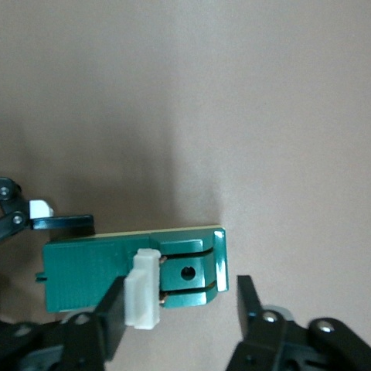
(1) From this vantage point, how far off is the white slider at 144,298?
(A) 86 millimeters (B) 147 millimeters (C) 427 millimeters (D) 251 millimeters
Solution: B
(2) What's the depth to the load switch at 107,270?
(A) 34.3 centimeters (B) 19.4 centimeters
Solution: B
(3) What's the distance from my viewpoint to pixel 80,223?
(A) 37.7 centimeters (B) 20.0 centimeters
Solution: B
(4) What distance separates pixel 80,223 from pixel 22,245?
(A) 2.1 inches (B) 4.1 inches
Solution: A
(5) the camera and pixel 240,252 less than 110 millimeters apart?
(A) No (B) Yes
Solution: A
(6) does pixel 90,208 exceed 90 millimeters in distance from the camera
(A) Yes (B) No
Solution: A
